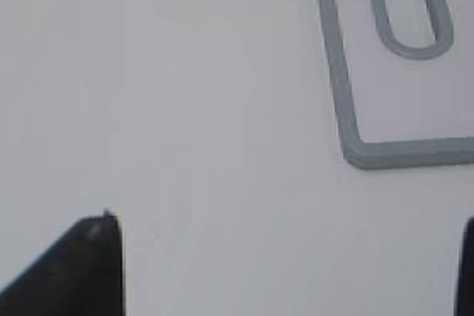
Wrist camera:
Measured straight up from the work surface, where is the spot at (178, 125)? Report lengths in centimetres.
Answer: 0.0 cm.
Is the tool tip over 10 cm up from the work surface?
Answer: Yes.
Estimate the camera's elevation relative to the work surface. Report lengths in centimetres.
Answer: 33.1 cm.
